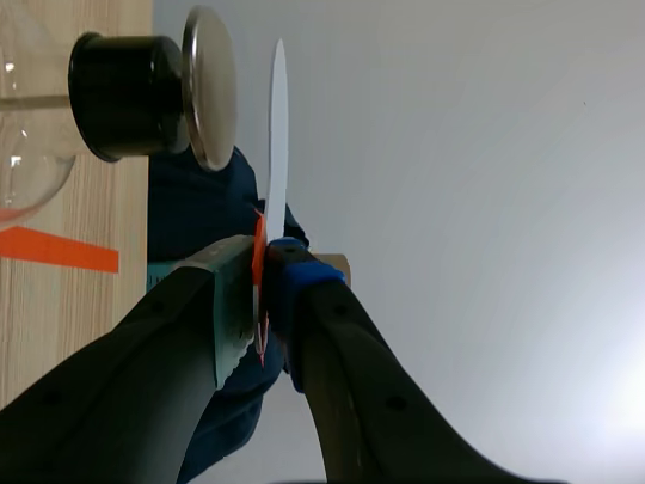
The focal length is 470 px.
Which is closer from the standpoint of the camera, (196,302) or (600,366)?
(196,302)

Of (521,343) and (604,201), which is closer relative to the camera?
(604,201)

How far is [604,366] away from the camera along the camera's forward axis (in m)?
1.38

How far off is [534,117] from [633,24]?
0.757 ft

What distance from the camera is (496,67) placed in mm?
921

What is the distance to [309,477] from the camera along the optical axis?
1854mm

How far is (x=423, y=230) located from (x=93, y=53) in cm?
102.0

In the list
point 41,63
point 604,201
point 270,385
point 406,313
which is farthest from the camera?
point 406,313

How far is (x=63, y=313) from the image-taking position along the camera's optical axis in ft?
1.03

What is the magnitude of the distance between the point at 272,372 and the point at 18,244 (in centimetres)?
33.6

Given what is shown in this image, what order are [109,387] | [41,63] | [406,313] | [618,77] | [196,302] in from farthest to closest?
[406,313], [618,77], [41,63], [196,302], [109,387]

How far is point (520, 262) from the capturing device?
1.15 metres

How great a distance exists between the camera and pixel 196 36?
122 millimetres

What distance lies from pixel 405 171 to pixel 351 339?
97.1 cm

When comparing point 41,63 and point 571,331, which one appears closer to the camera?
point 41,63

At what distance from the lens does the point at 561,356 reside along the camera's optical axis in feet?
4.45

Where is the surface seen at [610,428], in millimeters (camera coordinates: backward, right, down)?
(-1572, 964, 624)

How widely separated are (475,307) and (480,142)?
46.3cm

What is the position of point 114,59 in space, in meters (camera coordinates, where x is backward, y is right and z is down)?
(-0.126, -0.058, -0.051)

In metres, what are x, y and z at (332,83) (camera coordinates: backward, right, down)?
(-0.922, 0.020, -0.313)

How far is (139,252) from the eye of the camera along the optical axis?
43.7 cm

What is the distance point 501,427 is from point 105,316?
1557 mm

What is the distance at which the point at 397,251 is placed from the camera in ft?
3.73
